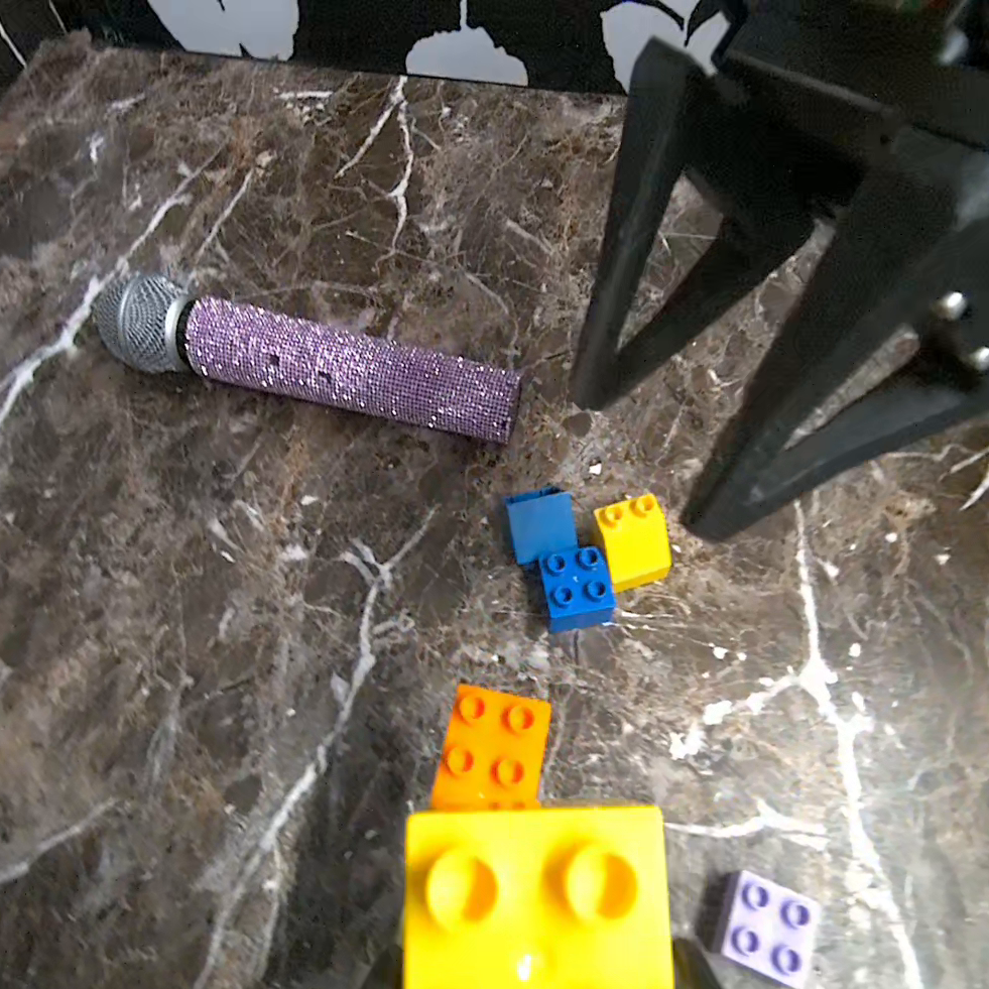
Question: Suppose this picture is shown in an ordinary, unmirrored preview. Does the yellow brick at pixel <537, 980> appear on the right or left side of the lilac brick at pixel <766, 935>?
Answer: Left

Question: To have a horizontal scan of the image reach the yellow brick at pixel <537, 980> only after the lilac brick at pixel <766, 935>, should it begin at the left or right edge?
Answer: Right

